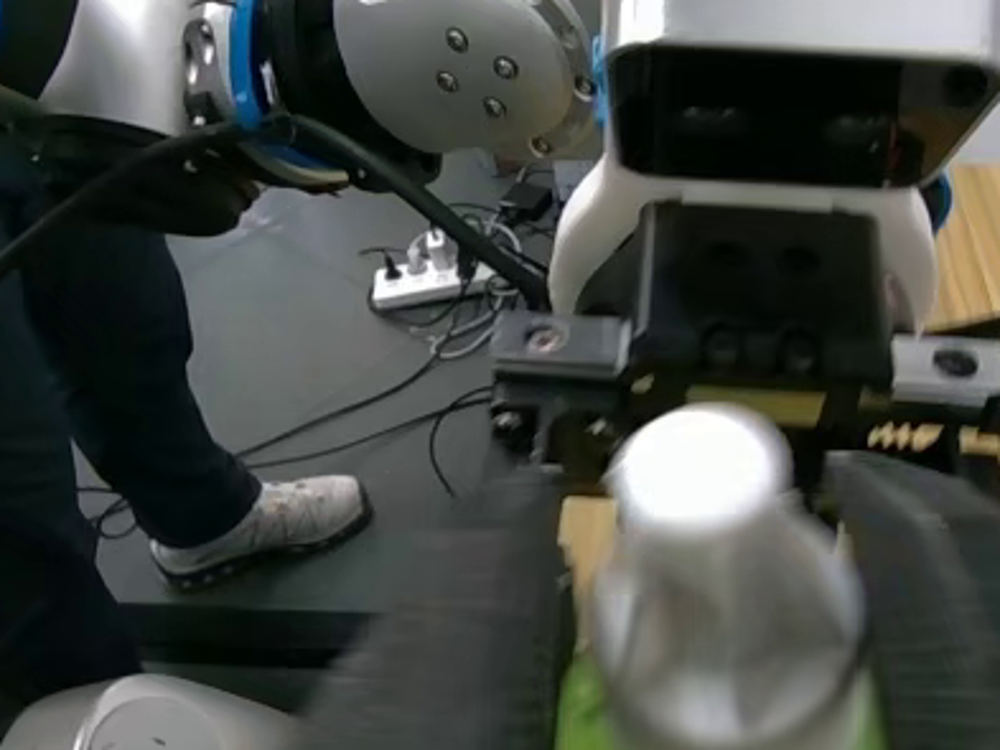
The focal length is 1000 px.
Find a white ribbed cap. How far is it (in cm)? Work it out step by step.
Pixel: (723, 606)
Edges: (591, 613), (861, 613)
Size in pixels = 861 - 591 = 270 px
Actual size ≈ 2.4 cm
Distance = focal length * actual size / size in pixels = 1000 * 2.4 / 270 = 8.9 cm
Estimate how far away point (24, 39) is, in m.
0.252
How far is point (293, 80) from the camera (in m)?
0.261
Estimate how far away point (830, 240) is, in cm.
13.7
